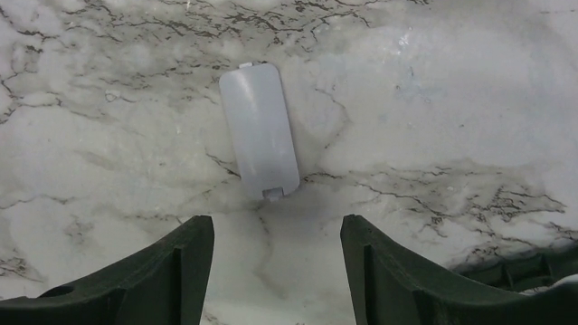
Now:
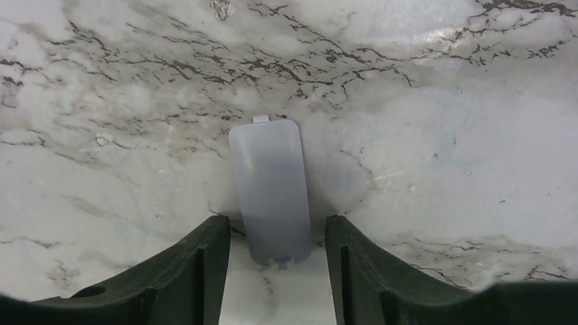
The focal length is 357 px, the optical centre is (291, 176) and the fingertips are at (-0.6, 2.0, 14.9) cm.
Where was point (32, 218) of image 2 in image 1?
[50, 175]
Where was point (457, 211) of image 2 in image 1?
[423, 138]
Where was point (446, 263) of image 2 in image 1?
[421, 190]
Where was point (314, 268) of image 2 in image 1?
[304, 204]
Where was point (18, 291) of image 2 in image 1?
[38, 250]
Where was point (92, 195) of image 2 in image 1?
[103, 148]
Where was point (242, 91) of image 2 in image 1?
[228, 43]
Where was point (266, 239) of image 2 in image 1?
[258, 175]
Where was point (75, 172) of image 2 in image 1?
[88, 128]
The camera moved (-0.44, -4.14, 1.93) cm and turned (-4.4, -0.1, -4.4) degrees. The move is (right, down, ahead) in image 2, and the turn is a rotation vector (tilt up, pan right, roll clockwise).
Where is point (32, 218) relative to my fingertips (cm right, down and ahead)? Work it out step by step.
Match in image 1: (50, 175)
Lens distortion: small
Corrected for the turn = (50, 175) rotated by (4.4, 0.1, 4.4) degrees = (52, 129)
Parallax in y = 129 - 218 = -89 px
Pixels from centre = 129 - 176 = -47 px
Depth = (focal length × move down - pixels from centre × move ahead) / parallax = (357 × (-4.14) - (-47) × 1.93) / (-89) = (-1477.98 - (-90.71)) / (-89) = -1387.27 / (-89) = 15.6 cm
Right of the camera ≈ -11.5 cm
Down from the camera ≈ 1.9 cm
From the fingertips = (right, down, depth) - fingertips = (-11.5, 1.9, 15.6) - (-0.6, 2.0, 14.9) = (-10.9, -0.1, 0.7) cm
Between the fingers? no
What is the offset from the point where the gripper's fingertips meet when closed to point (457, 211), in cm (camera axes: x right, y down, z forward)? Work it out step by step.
Match in image 1: (423, 138)
Lens distortion: small
Corrected for the turn = (423, 138) rotated by (4.4, 0.1, 4.4) degrees = (429, 120)
Parallax in y = 120 - 211 = -91 px
Pixels from centre = 120 - 176 = -56 px
Depth = (focal length × move down - pixels from centre × move ahead) / parallax = (357 × (-4.14) - (-56) × 1.93) / (-91) = (-1477.98 - (-108.08)) / (-91) = -1369.9 / (-91) = 15.1 cm
Right of the camera = (x - centre x) × depth / focal length = (457 - 291) × 15.1 / 357 = 7.0 cm
Down from the camera = (y - centre y) × depth / focal length = (211 - 176) × 15.1 / 357 = 1.5 cm
From the fingertips = (right, down, depth) - fingertips = (7.0, 1.5, 15.1) - (-0.6, 2.0, 14.9) = (7.6, -0.5, 0.2) cm
Between the fingers? no
